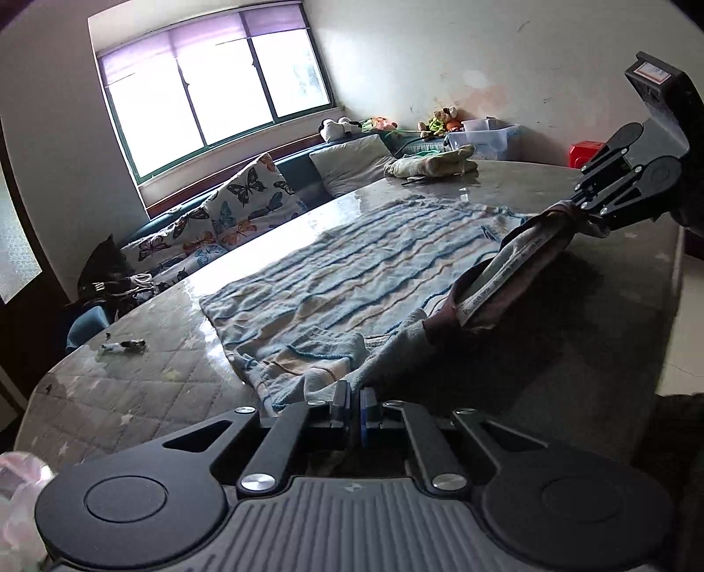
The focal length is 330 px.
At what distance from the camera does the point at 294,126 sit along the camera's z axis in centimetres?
264.4

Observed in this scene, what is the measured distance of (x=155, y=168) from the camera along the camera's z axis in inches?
87.31

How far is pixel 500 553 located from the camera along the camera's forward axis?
38 mm

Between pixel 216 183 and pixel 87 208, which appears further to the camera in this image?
pixel 216 183

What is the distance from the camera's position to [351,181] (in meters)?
2.093

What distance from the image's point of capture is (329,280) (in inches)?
15.01

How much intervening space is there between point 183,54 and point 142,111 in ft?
2.097

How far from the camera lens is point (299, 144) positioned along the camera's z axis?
2386 mm

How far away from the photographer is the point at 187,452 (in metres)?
0.065

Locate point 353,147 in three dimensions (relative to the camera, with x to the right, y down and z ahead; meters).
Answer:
(-0.009, -1.151, 2.129)

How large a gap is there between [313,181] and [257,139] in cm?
90.9

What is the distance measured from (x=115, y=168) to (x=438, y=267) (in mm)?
2153

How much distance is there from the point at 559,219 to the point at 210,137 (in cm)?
299.6

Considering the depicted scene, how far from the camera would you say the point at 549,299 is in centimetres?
25.3

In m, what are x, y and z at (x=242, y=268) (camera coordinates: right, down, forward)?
(-0.190, -0.069, 0.529)

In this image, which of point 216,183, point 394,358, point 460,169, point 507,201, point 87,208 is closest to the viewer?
point 394,358

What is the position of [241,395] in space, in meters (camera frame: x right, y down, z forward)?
(-0.098, 0.075, 0.267)

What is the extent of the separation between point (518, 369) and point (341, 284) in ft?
0.712

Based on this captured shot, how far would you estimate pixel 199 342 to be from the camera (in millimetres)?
364

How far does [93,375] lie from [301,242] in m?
0.419

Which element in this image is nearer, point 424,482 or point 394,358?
point 424,482

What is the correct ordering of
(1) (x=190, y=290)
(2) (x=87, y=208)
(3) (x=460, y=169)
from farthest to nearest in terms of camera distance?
1. (2) (x=87, y=208)
2. (3) (x=460, y=169)
3. (1) (x=190, y=290)

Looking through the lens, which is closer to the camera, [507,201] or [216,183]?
[507,201]
